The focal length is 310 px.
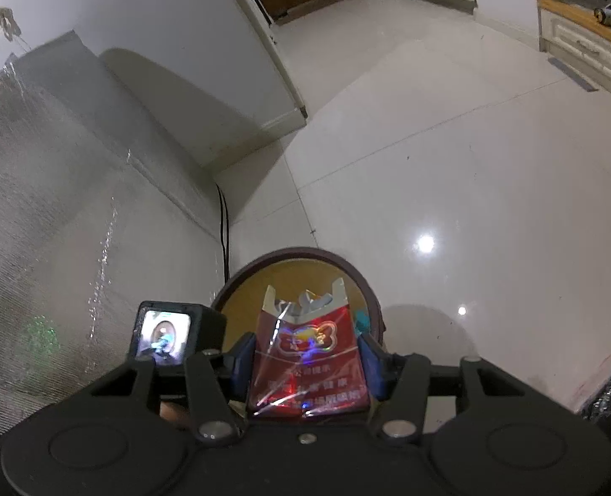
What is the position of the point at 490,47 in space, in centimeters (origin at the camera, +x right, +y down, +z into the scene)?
(76.9, -85.8, 94.3)

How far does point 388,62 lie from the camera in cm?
111.2

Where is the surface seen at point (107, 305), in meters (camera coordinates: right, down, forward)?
(-0.299, 0.083, 0.399)

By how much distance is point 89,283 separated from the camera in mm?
380

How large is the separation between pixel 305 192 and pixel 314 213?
0.092 m

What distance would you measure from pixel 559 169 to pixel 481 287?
0.408m

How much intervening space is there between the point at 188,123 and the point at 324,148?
463mm

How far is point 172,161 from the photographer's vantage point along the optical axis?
30.84 inches

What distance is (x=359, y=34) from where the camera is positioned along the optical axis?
1.404 m

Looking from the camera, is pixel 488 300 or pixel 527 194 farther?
pixel 527 194

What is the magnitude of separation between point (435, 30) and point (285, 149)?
1.029 meters

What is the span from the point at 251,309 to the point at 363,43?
144.1 cm

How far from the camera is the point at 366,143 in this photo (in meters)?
0.883

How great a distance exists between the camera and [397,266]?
64.4 cm

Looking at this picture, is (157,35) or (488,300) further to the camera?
(157,35)

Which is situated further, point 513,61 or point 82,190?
point 513,61

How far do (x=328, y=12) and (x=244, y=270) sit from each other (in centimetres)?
236.4

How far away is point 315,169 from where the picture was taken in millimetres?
908

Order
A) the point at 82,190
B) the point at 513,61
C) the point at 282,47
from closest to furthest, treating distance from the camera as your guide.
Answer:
the point at 82,190 → the point at 513,61 → the point at 282,47

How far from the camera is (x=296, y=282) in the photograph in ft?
1.526

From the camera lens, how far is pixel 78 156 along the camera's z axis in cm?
43.4

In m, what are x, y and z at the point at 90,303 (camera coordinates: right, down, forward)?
(-0.309, 0.075, 0.366)

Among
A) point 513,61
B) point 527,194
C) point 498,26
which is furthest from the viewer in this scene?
point 498,26
